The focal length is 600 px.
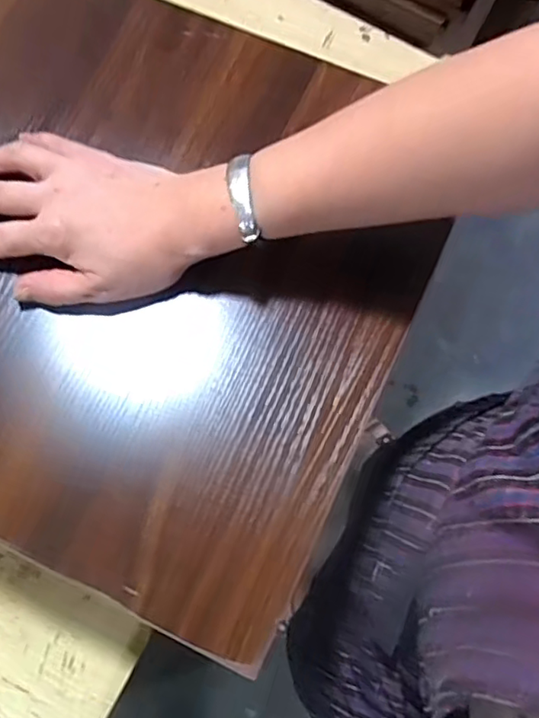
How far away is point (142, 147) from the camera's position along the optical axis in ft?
1.38

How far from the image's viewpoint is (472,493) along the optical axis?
294 mm

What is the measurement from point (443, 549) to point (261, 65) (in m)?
0.33

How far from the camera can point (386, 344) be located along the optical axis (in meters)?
0.38

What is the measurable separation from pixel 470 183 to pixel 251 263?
0.438 ft

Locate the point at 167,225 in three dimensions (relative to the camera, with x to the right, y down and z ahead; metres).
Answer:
(-0.061, -0.073, 0.338)

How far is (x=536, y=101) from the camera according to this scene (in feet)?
0.88

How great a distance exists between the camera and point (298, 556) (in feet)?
1.11

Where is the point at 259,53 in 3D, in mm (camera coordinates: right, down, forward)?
(-12, -206, 429)

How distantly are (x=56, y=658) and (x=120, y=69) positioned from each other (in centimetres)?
41.4

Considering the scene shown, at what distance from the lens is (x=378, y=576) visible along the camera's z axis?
399mm

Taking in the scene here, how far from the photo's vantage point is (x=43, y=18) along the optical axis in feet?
1.40

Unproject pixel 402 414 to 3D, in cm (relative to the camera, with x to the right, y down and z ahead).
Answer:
(27.2, 13.1, 134.0)

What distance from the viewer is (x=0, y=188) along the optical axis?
35.4cm

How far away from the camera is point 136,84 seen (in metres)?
0.41
